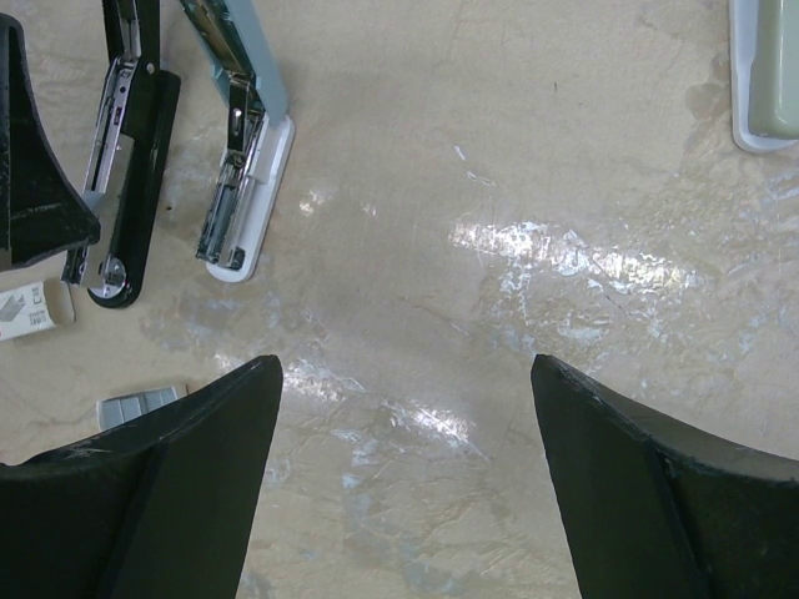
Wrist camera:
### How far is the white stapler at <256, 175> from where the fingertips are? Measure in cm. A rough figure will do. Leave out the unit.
18

